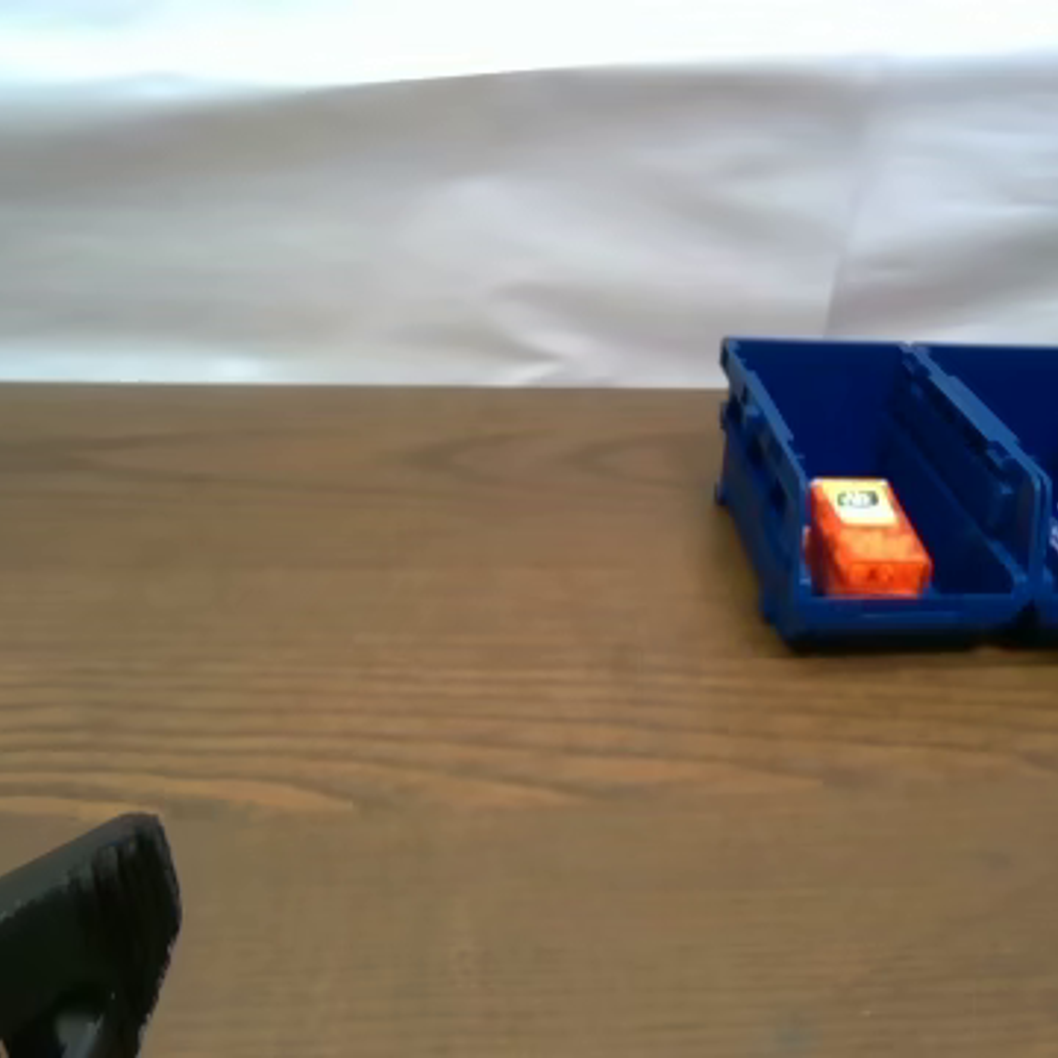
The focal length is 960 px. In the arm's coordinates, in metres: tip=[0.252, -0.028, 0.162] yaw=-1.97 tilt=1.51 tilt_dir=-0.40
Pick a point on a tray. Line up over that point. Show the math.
Tray: pixel (991, 601)
Spot straight below the gripper: below the picture
Gap right in the picture ≈ 0.146 m
Gap up in the picture ≈ 0.262 m
Picture right, in the arm's axes = (cos(yaw), sin(yaw)) = (cos(-1.97), sin(-1.97)) = (-0.389, -0.921)
Picture up, in the arm's axes = (-sin(yaw), cos(yaw)) = (0.921, -0.389)
Move = gap right * picture right + gap up * picture up = 0.146 * (-0.389, -0.921) + 0.262 * (0.921, -0.389) = (0.185, -0.236) m
Target = tip + move = (0.252, -0.028) + (0.185, -0.236) = (0.437, -0.264) m
Distance to move = sqrt(0.185^2 + (-0.236)^2) = 0.300 m
Lined up already (within 0.02 m)? 0.300 >= 0.02, so no
